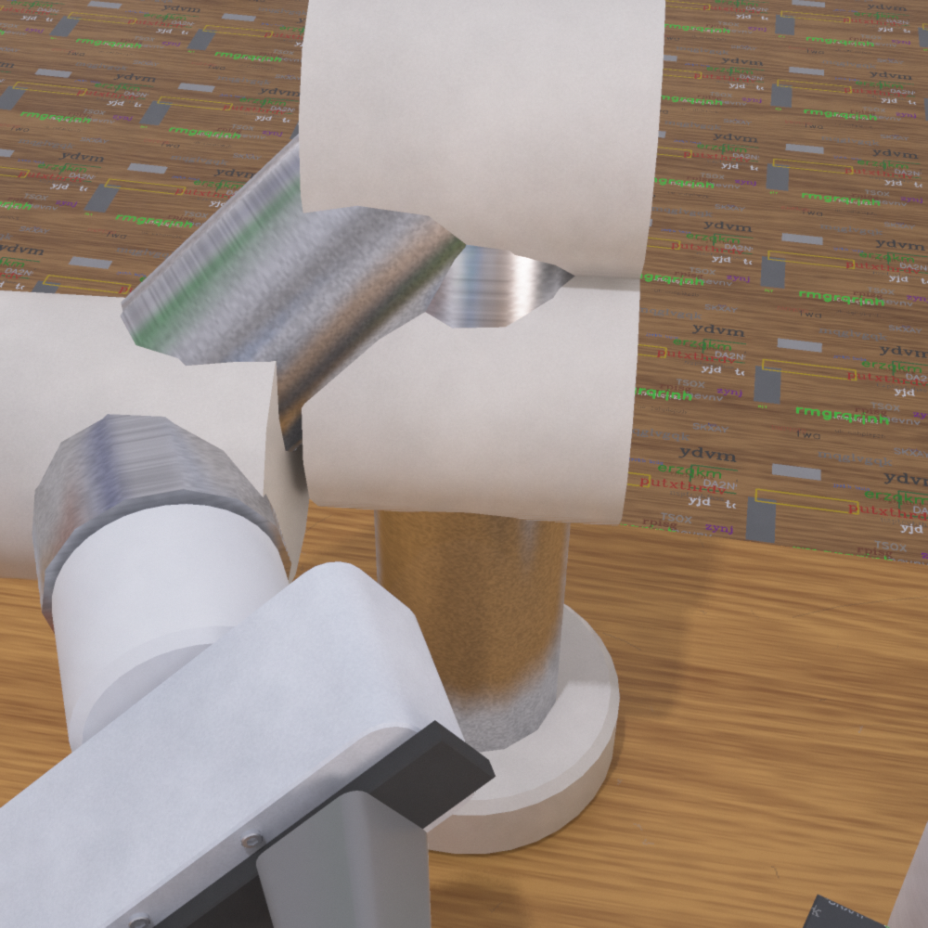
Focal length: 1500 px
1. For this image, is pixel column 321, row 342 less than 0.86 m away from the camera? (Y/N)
Y.
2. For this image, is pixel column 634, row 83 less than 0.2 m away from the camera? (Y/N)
N.
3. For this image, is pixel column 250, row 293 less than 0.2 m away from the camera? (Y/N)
N.
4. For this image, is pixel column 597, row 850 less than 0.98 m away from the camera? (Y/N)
Y.
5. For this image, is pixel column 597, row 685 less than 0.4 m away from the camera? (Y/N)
N.
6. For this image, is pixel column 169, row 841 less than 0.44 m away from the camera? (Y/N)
Y.
